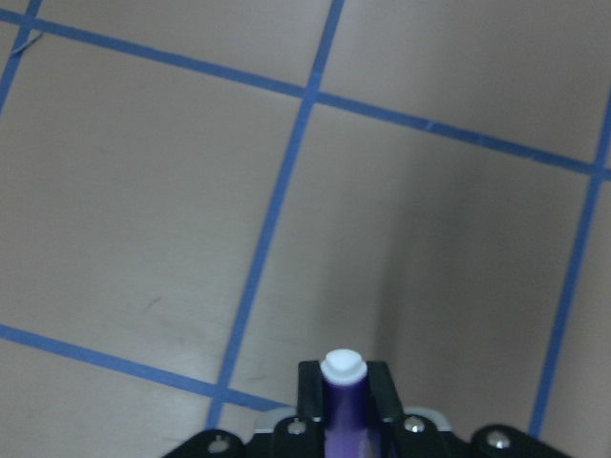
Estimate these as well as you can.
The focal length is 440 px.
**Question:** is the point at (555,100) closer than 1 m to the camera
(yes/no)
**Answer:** yes

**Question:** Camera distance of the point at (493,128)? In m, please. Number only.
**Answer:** 0.395

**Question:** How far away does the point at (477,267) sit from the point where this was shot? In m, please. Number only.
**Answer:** 0.373

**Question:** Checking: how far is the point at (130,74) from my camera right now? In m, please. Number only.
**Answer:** 0.387

